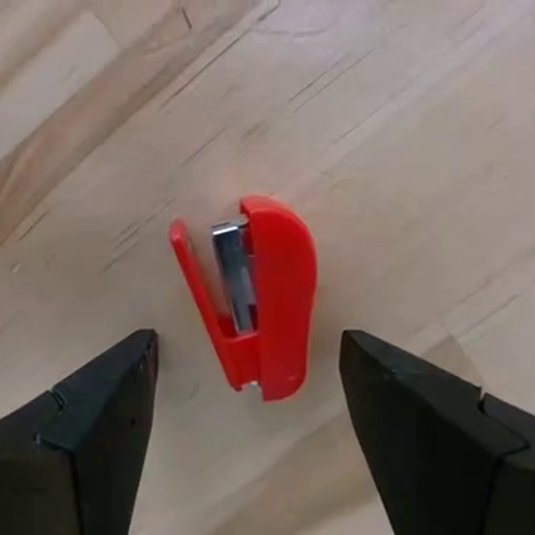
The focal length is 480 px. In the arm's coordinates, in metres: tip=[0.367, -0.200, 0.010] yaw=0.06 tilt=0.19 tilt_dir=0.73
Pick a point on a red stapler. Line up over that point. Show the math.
Red stapler: at (254, 296)
Going straight down, the gripper lands at: (246, 355)
Offset right in the image ~ -0.002 m
Offset up in the image ~ 0.018 m
Image right, in the arm's axes = (cos(yaw), sin(yaw)) = (cos(0.06), sin(0.06)) = (0.998, 0.060)
Image up, in the arm's axes = (-sin(yaw), cos(yaw)) = (-0.060, 0.998)
Move = offset right * image right + offset up * image up = -0.002 * (0.998, 0.060) + 0.018 * (-0.060, 0.998) = (-0.003, 0.018) m
Target = tip + move = (0.367, -0.200) + (-0.003, 0.018) = (0.364, -0.182) m
Distance to move = sqrt((-0.003)**2 + 0.018**2) = 0.018 m
Lined up before the move (within 0.02 m)? 0.018 < 0.02, so yes
